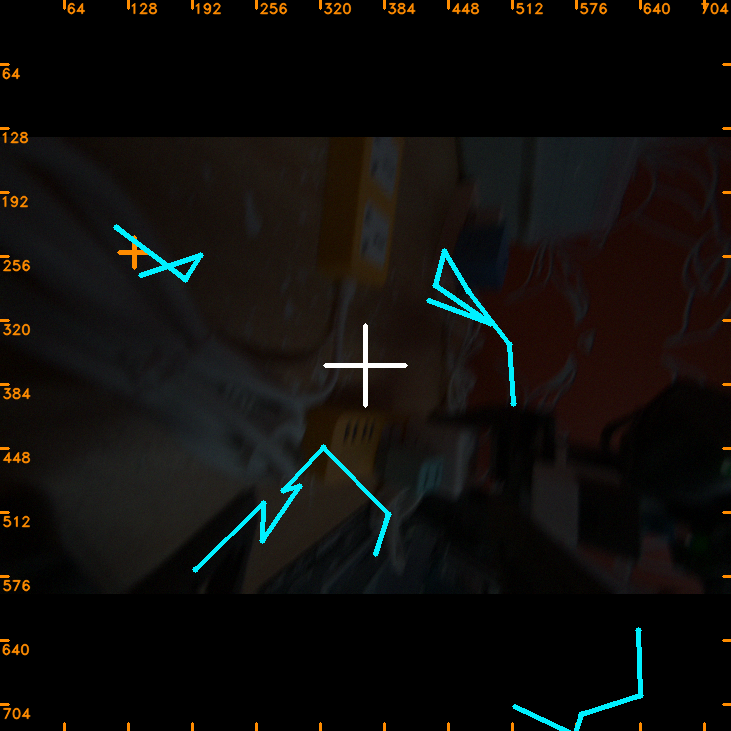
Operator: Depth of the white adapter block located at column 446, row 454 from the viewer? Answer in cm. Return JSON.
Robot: {"value_cm": 21.9}
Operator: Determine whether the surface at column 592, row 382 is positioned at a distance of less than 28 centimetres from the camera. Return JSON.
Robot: {"value": false}
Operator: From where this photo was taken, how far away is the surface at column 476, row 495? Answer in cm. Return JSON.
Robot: {"value_cm": 23.6}
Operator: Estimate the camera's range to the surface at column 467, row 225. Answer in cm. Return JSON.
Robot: {"value_cm": 35.6}
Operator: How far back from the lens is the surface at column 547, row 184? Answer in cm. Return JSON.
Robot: {"value_cm": 34.9}
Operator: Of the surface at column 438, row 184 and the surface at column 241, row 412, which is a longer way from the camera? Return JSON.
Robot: {"value": "surface at column 438, row 184"}
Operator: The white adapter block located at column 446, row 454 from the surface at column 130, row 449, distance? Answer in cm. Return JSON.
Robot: {"value_cm": 20.5}
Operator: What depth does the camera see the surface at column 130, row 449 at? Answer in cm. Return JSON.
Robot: {"value_cm": 10.8}
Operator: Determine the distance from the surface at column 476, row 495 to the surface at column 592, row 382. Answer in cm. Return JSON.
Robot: {"value_cm": 53.2}
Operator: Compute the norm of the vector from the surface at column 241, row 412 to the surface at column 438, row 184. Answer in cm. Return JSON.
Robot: {"value_cm": 36.0}
